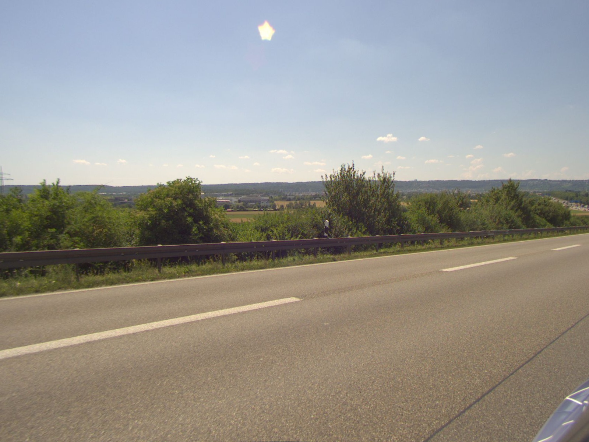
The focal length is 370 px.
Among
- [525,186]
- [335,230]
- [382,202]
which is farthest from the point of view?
[525,186]

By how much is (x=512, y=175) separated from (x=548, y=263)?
36.1m

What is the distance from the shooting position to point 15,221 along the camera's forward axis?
10.1m

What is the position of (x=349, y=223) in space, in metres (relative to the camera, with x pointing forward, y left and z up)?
(20.08, -3.02, -0.13)

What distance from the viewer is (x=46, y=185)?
467 inches

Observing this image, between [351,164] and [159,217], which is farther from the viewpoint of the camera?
[351,164]

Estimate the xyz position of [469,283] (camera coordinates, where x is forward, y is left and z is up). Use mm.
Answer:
(8604, -4045, -1381)

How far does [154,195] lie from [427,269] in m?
9.35

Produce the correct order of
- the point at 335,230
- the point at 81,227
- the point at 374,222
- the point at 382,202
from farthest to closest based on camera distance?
the point at 382,202 > the point at 374,222 > the point at 335,230 > the point at 81,227

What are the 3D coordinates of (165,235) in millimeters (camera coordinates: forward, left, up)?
(12462, 4440, -466)

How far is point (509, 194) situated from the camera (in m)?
41.2

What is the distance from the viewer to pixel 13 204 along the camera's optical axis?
35.8 ft

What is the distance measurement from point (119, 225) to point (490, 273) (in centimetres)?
1169

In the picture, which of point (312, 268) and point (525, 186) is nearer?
point (312, 268)

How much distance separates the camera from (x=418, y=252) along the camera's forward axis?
629 inches

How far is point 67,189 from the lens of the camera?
42.4 feet

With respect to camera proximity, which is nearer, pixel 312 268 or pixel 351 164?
pixel 312 268

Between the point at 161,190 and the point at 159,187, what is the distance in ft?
2.63

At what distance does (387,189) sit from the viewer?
81.8 feet

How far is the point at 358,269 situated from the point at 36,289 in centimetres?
790

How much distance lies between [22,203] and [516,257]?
1730cm

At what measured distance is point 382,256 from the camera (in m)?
14.2

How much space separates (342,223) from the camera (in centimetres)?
2042
